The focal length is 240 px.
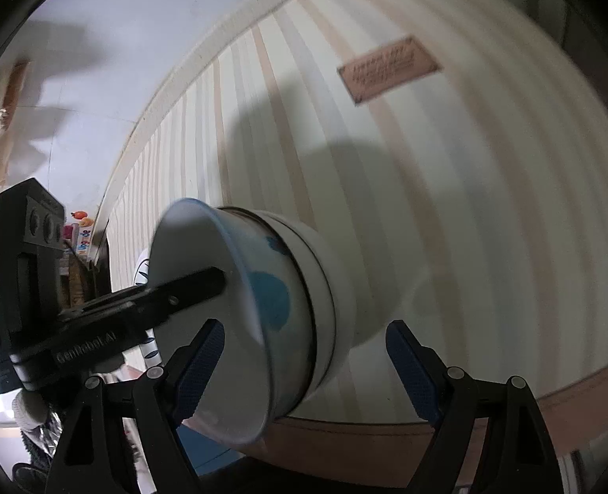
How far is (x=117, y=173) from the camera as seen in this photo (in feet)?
1.442

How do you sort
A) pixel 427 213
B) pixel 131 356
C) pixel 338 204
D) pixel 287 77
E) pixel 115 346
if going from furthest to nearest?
pixel 131 356
pixel 287 77
pixel 338 204
pixel 427 213
pixel 115 346

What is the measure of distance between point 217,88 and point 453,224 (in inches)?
12.18

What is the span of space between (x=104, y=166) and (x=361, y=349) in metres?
0.628

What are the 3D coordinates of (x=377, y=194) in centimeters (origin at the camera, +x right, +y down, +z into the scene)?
(4.6, -3.3, 14.7)

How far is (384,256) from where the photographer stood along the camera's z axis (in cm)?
14.4

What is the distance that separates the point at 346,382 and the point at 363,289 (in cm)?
7.1

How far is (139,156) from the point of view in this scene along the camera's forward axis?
42.2 centimetres

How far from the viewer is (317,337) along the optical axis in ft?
0.273

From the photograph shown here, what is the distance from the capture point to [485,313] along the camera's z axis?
0.107 meters

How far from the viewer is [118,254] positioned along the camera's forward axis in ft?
1.633

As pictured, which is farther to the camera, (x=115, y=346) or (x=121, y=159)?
(x=121, y=159)

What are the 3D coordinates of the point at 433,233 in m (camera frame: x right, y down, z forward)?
(0.075, -0.009, 0.127)

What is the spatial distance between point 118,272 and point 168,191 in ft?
1.201

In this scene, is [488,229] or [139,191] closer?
[488,229]

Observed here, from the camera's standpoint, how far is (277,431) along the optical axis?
0.624ft

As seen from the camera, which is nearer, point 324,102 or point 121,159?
point 324,102

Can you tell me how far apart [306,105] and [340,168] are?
0.070 m

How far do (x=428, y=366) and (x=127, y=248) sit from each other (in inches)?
22.29

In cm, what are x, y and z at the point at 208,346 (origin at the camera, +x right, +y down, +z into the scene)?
(-3.9, 4.0, 8.8)

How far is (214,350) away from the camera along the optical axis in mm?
92

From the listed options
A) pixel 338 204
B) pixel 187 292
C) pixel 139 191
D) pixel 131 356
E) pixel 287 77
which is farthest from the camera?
pixel 131 356

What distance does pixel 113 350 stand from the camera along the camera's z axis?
0.062 m
